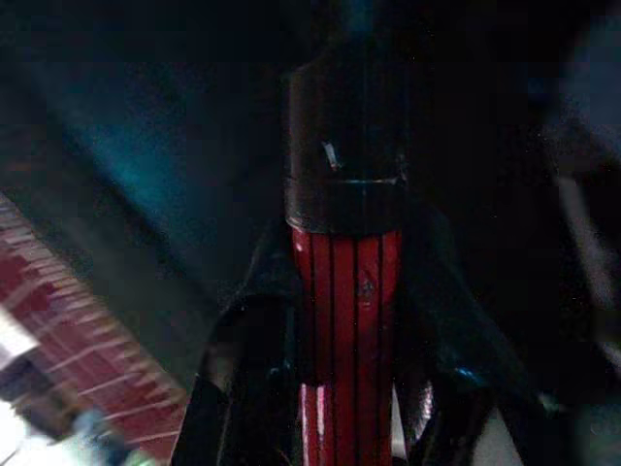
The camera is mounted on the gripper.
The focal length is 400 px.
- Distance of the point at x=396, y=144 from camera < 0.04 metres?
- no
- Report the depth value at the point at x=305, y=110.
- roughly 0.064 metres
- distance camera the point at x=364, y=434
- roughly 0.081 metres
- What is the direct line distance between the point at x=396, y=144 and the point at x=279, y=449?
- roughly 0.052 metres
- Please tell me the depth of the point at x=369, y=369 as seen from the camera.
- roughly 0.076 metres
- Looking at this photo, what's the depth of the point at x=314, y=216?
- roughly 0.067 metres
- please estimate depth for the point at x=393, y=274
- roughly 0.070 metres
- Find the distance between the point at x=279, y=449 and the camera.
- roughly 0.063 metres
